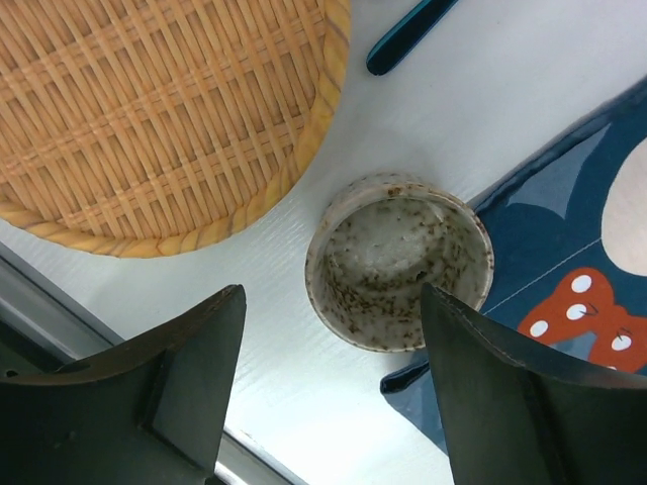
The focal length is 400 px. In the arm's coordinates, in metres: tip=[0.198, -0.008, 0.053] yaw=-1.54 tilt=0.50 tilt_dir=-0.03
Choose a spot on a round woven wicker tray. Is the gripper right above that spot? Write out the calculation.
Round woven wicker tray: at (153, 112)
Spot straight below the gripper: (330, 268)
Error right in the picture ≈ -0.069 m
Error up in the picture ≈ 0.065 m
Picture right, in the arm's axes = (cos(yaw), sin(yaw)) = (cos(-1.54), sin(-1.54)) = (0.031, -1.000)
Picture up, in the arm's axes = (-sin(yaw), cos(yaw)) = (1.000, 0.031)
Move = error right * picture right + error up * picture up = -0.069 * (0.031, -1.000) + 0.065 * (1.000, 0.031) = (0.063, 0.071) m
New position = tip + move = (0.198, -0.008) + (0.063, 0.071) = (0.261, 0.063) m
Distance to move = sqrt(0.063^2 + 0.071^2) = 0.095 m
Lined up (within 0.02 m)? 0.095 >= 0.02, so no
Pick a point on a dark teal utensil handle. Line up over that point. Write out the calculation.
Dark teal utensil handle: at (404, 34)
Spot straight below the gripper: (330, 268)
Error right in the picture ≈ 0.030 m
Error up in the picture ≈ 0.092 m
Picture right, in the arm's axes = (cos(yaw), sin(yaw)) = (cos(-1.54), sin(-1.54)) = (0.031, -1.000)
Picture up, in the arm's axes = (-sin(yaw), cos(yaw)) = (1.000, 0.031)
Move = error right * picture right + error up * picture up = 0.030 * (0.031, -1.000) + 0.092 * (1.000, 0.031) = (0.093, -0.027) m
New position = tip + move = (0.198, -0.008) + (0.093, -0.027) = (0.291, -0.035) m
Distance to move = sqrt(0.093^2 + (-0.027)^2) = 0.097 m
Lined up already (within 0.02 m)? 0.097 >= 0.02, so no
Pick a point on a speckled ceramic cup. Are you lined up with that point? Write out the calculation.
Speckled ceramic cup: at (399, 258)
Spot straight below the gripper: (330, 268)
Error right in the picture ≈ 0.033 m
Error up in the picture ≈ -0.003 m
Picture right, in the arm's axes = (cos(yaw), sin(yaw)) = (cos(-1.54), sin(-1.54)) = (0.031, -1.000)
Picture up, in the arm's axes = (-sin(yaw), cos(yaw)) = (1.000, 0.031)
Move = error right * picture right + error up * picture up = 0.033 * (0.031, -1.000) + (-0.003) * (1.000, 0.031) = (-0.002, -0.033) m
New position = tip + move = (0.198, -0.008) + (-0.002, -0.033) = (0.196, -0.041) m
Distance to move = sqrt((-0.002)^2 + (-0.033)^2) = 0.033 m
Lined up (within 0.02 m)? 0.033 >= 0.02, so no
